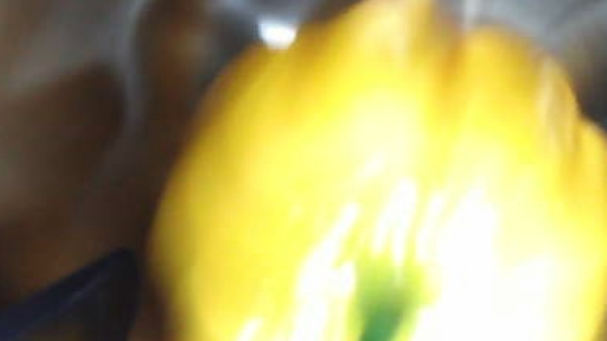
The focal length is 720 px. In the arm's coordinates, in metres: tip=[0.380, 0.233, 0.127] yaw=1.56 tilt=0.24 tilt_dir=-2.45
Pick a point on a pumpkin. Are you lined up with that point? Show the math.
Pumpkin: pixel (391, 308)
Going straight down, the gripper lands at: (408, 270)
Offset right in the picture ≈ 0.000 m
Offset up in the picture ≈ 0.002 m
Picture right, in the arm's axes = (cos(yaw), sin(yaw)) = (cos(1.56), sin(1.56)) = (0.011, 1.000)
Picture up, in the arm's axes = (-sin(yaw), cos(yaw)) = (-1.000, 0.011)
Move = offset right * picture right + offset up * picture up = 0.000 * (0.011, 1.000) + 0.002 * (-1.000, 0.011) = (-0.002, 0.000) m
New position = tip + move = (0.380, 0.233) + (-0.002, 0.000) = (0.378, 0.233) m
Length of the move = sqrt((-0.002)^2 + 0.000^2) = 0.002 m
Lined up (within 0.02 m)? 0.002 < 0.02, so yes
